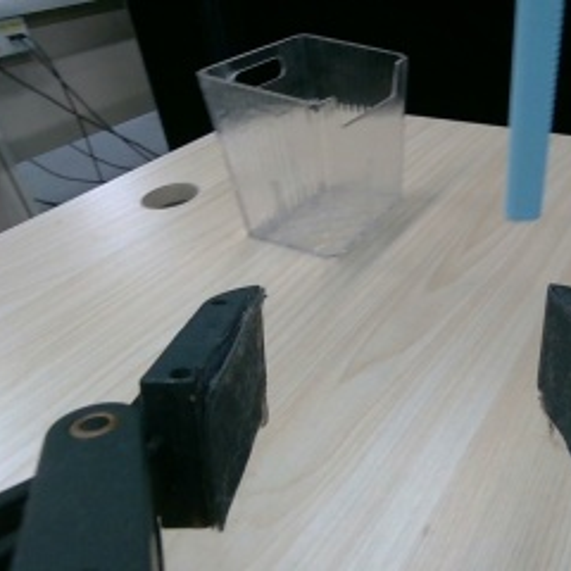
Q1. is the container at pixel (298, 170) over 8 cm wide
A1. yes

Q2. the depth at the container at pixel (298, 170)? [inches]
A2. about 12 in

